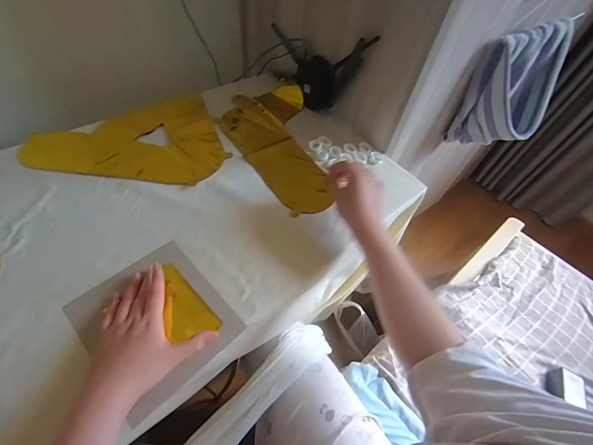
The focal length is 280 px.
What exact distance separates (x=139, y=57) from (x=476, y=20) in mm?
1214

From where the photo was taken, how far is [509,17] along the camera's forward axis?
589 millimetres

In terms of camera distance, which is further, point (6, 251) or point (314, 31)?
point (314, 31)

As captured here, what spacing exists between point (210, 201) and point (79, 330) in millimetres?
263

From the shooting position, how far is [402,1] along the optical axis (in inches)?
18.57

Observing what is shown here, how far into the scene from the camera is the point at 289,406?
1.652 feet

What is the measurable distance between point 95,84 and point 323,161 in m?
1.032

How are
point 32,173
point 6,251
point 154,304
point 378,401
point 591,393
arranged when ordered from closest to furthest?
point 154,304 → point 6,251 → point 32,173 → point 378,401 → point 591,393

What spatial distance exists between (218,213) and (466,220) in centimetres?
174.4

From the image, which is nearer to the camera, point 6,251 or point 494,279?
point 6,251

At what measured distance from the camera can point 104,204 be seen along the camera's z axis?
0.488m

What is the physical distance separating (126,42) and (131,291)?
3.940 feet

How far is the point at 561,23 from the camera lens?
2.127 ft

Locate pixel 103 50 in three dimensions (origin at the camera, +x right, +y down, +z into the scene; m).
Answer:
(-0.744, -0.664, 1.089)

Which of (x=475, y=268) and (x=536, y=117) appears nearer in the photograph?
(x=536, y=117)

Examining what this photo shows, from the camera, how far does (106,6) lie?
1.040 m

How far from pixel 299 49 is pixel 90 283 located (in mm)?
662

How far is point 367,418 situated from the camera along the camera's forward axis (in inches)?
20.30

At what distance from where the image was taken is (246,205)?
1.685 ft

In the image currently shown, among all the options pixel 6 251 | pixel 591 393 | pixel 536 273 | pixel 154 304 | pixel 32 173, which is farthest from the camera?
pixel 536 273

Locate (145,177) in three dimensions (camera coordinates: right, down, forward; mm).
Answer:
(-292, -86, 543)

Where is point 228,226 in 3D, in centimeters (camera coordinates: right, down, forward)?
(-11.6, 0.8, 48.4)

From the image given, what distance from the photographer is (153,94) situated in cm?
123.2
